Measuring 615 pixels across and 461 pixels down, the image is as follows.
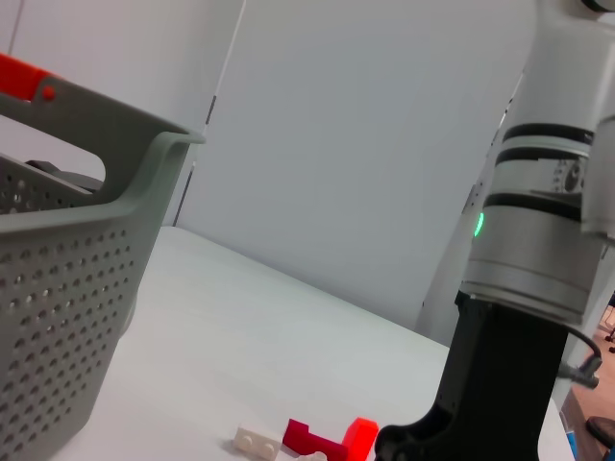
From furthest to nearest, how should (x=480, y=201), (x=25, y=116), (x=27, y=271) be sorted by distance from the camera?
1. (x=480, y=201)
2. (x=25, y=116)
3. (x=27, y=271)

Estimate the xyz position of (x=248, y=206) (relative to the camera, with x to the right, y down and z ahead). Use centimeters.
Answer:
(-7.9, -4.2, 87.6)

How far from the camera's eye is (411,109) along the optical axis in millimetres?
813

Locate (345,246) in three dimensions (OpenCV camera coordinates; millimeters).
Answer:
(65, 17, 860)

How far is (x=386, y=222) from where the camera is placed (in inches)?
33.22

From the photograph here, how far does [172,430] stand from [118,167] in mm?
178

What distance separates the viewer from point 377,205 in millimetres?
842

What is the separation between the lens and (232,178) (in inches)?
34.40

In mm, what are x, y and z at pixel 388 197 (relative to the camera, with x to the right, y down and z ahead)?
(125, -54, 838)

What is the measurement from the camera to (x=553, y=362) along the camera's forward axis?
300 millimetres

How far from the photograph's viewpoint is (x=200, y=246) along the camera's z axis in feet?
2.782

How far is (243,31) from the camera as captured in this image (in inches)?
32.92

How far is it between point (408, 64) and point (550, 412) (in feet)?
1.571

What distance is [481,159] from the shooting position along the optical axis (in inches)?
31.79

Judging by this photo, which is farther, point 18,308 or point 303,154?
point 303,154

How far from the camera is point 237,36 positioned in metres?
0.839

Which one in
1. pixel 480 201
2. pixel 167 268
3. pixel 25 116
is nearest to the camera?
pixel 25 116

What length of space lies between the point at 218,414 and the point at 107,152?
0.206 metres

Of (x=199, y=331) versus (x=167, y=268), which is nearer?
(x=199, y=331)

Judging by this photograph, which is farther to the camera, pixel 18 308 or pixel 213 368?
pixel 213 368

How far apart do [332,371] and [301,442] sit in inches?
6.63

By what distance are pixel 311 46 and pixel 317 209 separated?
230mm

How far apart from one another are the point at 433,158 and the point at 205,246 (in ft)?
1.147
